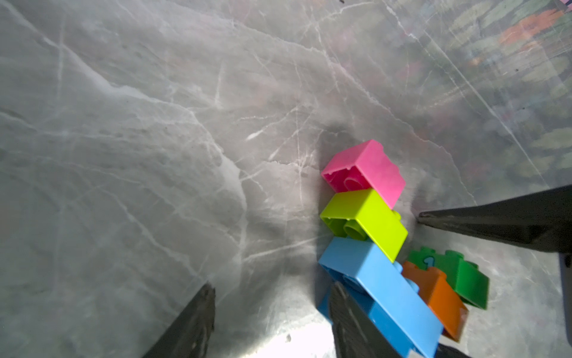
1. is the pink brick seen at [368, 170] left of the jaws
No
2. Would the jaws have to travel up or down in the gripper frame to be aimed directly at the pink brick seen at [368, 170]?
Up
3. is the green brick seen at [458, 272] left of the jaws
No
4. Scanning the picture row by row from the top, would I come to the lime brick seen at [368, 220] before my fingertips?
Yes
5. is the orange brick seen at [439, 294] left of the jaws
No
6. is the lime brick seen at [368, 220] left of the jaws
No
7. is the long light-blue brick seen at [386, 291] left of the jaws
No
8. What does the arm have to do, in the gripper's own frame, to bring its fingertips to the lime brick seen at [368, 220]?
43 millimeters to the right; 29 millimeters up; 14 millimeters forward
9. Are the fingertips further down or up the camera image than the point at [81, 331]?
Up
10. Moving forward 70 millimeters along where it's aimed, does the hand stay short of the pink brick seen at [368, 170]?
No
